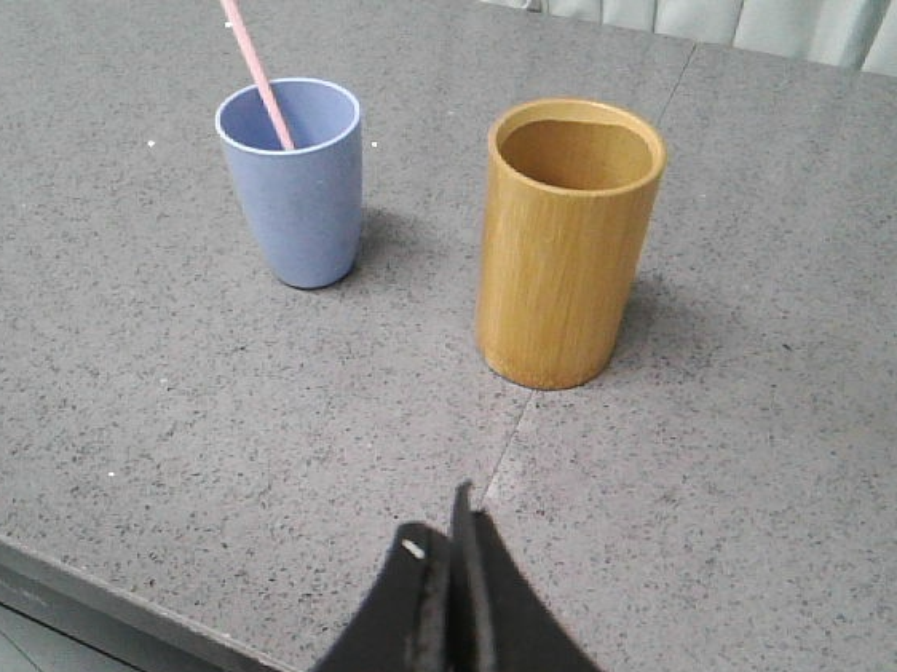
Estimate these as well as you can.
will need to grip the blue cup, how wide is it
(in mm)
71 mm.
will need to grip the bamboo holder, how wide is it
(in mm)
76 mm.
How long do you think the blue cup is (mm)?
119 mm.
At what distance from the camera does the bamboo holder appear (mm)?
408 mm.
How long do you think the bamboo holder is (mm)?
147 mm.
